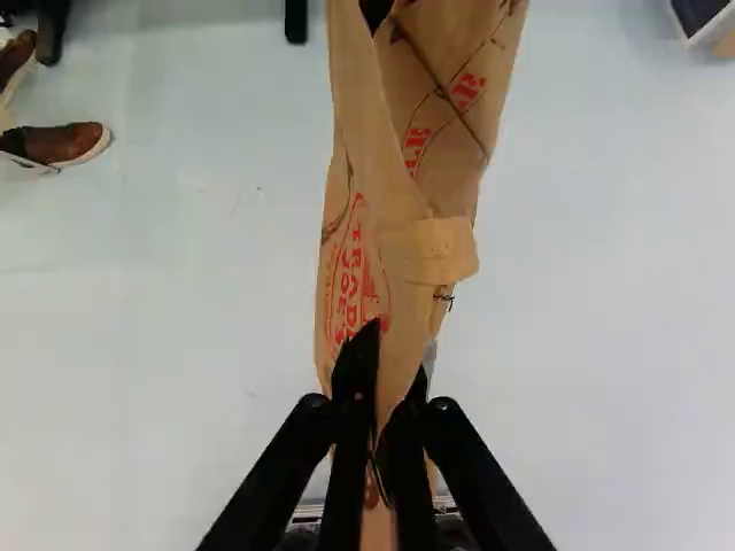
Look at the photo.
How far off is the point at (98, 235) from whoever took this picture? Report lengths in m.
Roughly 0.806 m.

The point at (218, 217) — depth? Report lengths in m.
Roughly 0.810 m.

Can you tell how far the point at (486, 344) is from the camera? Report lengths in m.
Roughly 0.773 m.

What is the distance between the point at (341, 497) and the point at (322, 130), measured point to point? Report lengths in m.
Roughly 0.934 m.

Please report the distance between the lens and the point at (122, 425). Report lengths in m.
Roughly 0.757 m.

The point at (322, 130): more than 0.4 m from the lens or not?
Yes.

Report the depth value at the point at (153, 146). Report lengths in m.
Roughly 0.831 m.

